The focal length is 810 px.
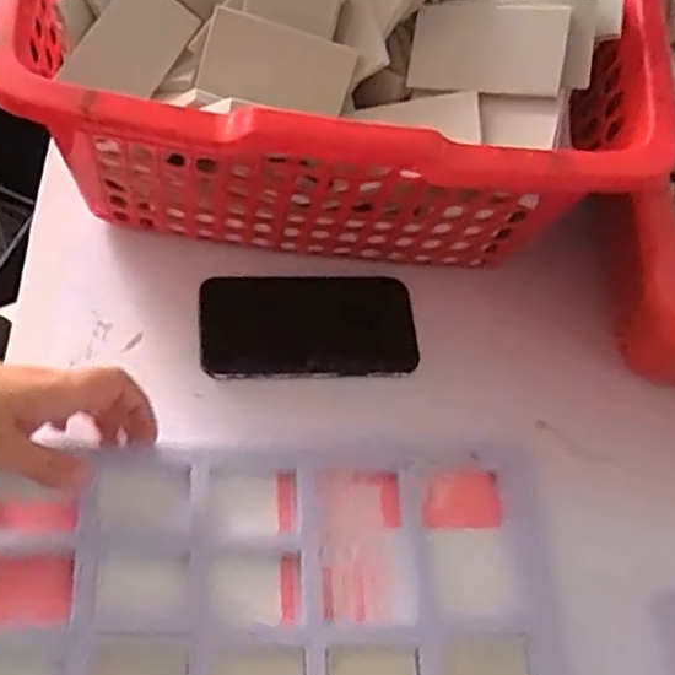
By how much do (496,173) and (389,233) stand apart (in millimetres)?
118

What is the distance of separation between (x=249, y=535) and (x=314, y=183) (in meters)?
0.21

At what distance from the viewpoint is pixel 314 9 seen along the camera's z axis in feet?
1.60

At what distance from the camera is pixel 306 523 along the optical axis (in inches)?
19.64

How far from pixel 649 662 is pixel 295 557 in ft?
0.71

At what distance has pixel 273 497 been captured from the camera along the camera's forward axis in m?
0.50

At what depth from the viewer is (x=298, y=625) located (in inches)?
18.50

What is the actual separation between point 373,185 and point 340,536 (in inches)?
8.39

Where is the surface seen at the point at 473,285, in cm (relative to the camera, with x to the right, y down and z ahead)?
(10.1, -4.2, 63.1)

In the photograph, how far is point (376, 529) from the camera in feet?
1.68

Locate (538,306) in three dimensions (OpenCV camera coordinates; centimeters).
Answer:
(14.9, -2.6, 63.2)

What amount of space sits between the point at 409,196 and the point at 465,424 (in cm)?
15.9

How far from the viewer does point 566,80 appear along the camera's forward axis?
482 mm

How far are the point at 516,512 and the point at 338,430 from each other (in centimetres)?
12.3

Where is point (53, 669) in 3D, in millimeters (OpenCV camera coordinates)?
(-153, 176, 430)

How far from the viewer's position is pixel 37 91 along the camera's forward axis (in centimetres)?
39.4

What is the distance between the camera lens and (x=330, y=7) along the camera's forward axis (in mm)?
488

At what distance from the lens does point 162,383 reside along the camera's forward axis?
1.706ft
